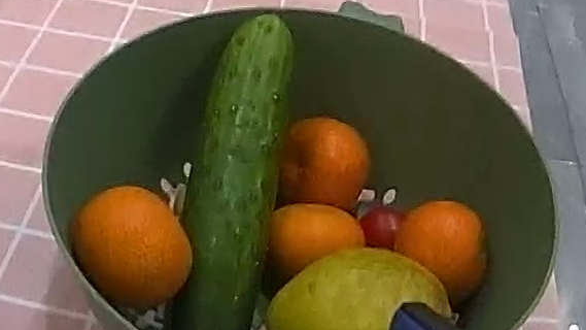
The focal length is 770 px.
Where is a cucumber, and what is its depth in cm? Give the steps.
Pixel: (232, 179)
Edges: (187, 182), (274, 196)
Span in the image = √((274 - 187)² + (196 - 182)²) = 88 px
Actual span ≈ 3.5 cm
Distance from the camera = focal length × actual span / span in the image = 770 × 3.5 / 88 = 30.6 cm
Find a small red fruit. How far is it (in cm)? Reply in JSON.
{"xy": [381, 222], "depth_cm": 32.8}
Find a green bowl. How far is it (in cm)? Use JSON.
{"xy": [444, 137], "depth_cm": 33.4}
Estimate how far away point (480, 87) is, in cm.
31.8
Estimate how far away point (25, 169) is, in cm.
38.3
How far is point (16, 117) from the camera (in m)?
0.41
